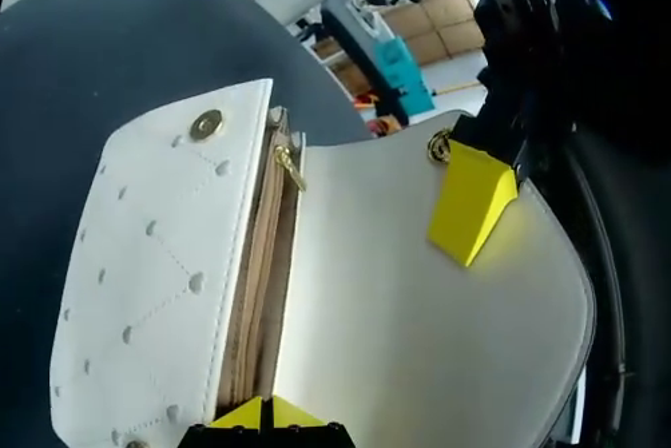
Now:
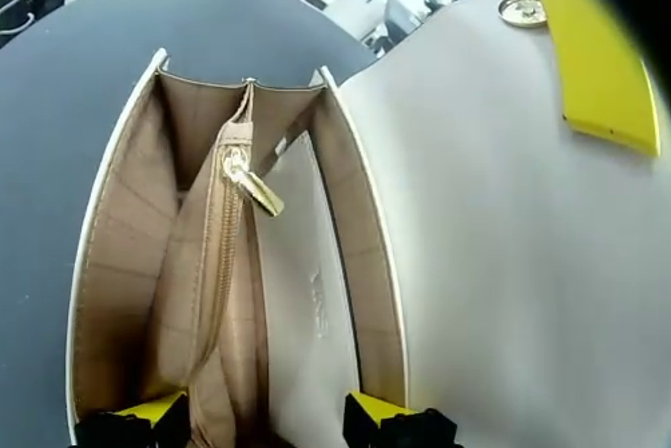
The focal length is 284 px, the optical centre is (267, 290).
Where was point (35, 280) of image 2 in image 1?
[25, 294]
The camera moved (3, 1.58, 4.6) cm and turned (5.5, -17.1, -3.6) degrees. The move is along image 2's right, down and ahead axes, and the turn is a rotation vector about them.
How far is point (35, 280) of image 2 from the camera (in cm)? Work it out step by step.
Same point in image 1: (25, 294)
Lens distortion: too large to triangulate
Estimated depth ≈ 13.1 cm
